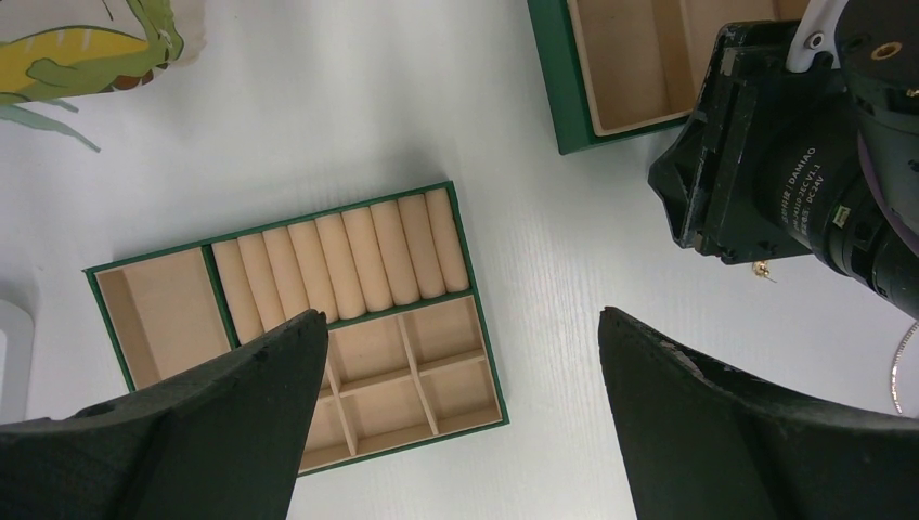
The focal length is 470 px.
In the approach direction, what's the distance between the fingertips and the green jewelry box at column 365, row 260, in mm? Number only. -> 96
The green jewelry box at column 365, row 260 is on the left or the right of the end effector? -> left
